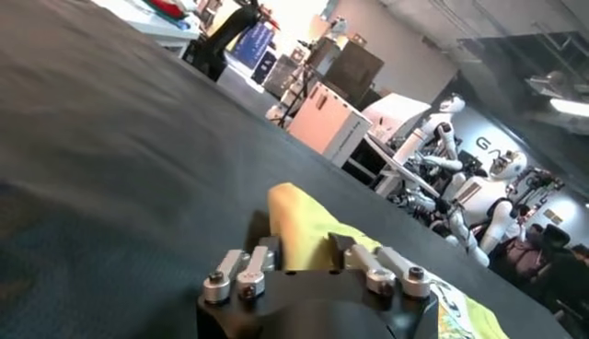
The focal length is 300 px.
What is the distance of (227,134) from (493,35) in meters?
6.86

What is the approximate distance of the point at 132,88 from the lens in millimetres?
324

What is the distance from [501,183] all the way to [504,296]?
1660mm

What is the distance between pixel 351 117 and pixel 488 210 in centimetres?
129.9

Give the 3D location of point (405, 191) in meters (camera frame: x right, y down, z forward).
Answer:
(0.864, 0.162, 2.361)

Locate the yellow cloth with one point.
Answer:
(304, 221)

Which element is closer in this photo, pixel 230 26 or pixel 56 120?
pixel 56 120

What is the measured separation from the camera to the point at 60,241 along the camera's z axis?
142 millimetres

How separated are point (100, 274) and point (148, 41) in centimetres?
48.8

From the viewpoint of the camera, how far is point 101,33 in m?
0.41

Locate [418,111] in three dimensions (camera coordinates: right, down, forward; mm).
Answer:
(995, -478, 2433)

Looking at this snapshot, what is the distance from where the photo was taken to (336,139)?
1.26 metres

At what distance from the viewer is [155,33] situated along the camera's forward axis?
0.71 meters

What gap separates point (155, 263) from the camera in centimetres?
16.5

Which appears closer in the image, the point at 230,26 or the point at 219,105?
the point at 219,105

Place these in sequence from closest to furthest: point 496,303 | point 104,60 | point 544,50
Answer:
point 104,60
point 496,303
point 544,50

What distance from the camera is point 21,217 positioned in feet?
0.46

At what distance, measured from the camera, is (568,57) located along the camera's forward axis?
5.22 metres
